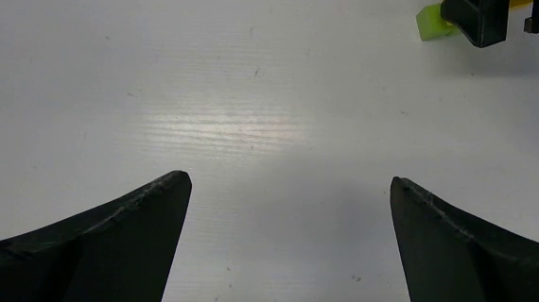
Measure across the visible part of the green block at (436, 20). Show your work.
True size ≈ 2.9 cm
Edges: (432, 4), (440, 36)
Size in pixels = √((440 - 432)² + (36 - 4)²) = 33 px
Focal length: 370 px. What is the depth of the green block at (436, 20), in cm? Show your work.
Distance from the camera = focal length × true size / size in pixels = 370 × 2.9 / 33 = 32.5 cm
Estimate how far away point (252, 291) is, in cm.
33.9
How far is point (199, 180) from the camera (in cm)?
34.1
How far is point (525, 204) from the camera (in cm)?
35.5
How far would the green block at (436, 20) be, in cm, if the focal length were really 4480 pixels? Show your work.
Distance from the camera = focal length × true size / size in pixels = 4480 × 2.9 / 33 = 393.7 cm
